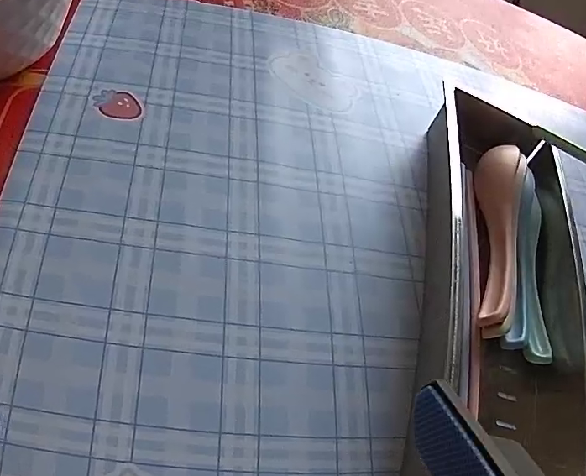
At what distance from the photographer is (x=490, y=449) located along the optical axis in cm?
8.5

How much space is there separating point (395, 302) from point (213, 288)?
3.72 inches

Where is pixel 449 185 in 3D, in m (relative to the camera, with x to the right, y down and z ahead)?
(0.086, -0.028, 0.273)

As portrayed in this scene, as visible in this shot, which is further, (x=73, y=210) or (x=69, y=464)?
(x=73, y=210)

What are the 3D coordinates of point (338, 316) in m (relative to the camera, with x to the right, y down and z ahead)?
(0.023, 0.038, 0.248)

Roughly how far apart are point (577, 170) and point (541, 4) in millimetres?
1237

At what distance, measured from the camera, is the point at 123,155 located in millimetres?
263

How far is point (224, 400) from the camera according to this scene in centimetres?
20.7

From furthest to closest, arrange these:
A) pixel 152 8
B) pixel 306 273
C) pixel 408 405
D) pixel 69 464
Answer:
pixel 152 8, pixel 306 273, pixel 408 405, pixel 69 464

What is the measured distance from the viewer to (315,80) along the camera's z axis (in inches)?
13.74

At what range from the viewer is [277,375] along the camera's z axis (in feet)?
0.724

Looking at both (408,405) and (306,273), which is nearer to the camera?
(408,405)

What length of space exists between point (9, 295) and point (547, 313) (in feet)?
0.935

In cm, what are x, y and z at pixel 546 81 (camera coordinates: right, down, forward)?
(27.3, -16.0, 48.4)

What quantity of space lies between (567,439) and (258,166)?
8.69 inches

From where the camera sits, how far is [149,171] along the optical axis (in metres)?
0.262

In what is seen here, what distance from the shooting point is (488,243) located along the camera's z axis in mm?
305

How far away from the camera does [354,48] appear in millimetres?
391

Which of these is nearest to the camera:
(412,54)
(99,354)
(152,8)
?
(99,354)

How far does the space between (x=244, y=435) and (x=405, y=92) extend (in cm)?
27.8

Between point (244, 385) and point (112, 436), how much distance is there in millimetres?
60

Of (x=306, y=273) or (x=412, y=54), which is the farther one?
(x=412, y=54)

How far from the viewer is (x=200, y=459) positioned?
19.0 cm
